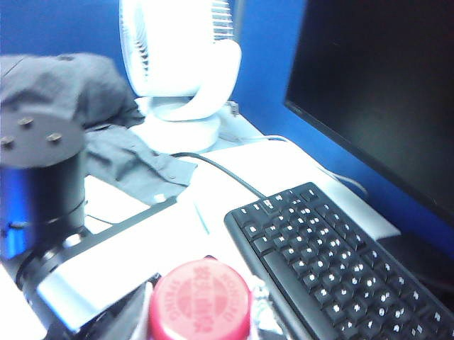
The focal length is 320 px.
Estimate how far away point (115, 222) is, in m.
0.401
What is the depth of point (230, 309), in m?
0.089
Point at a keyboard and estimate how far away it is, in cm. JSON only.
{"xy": [338, 286], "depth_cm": 32.9}
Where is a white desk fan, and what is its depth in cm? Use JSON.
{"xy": [181, 54], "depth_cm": 47.7}
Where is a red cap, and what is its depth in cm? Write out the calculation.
Location: (201, 301)
Edges: (151, 299), (250, 299)
Apparent span = 250 - 151 = 99 px
Real span ≈ 2.8 cm
Distance = focal length · real span / apparent span = 320 · 2.8 / 99 = 9.1 cm
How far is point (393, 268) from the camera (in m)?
0.349
